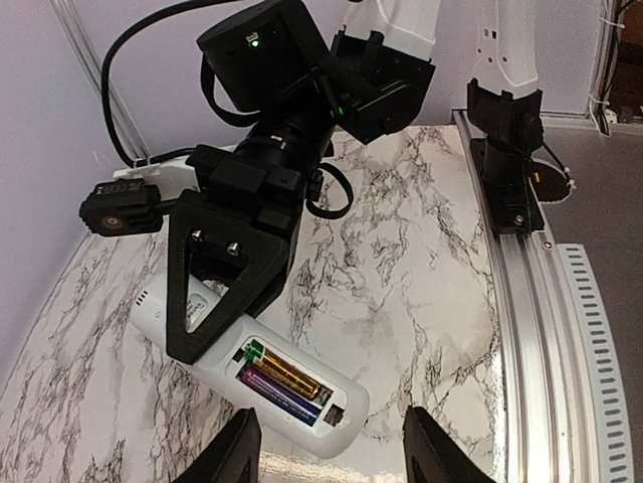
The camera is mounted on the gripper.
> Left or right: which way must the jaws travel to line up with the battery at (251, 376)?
left
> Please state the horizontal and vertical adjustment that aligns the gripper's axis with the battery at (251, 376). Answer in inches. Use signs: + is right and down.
-1.5, 1.4
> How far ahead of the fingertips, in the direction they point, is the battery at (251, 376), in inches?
2.1
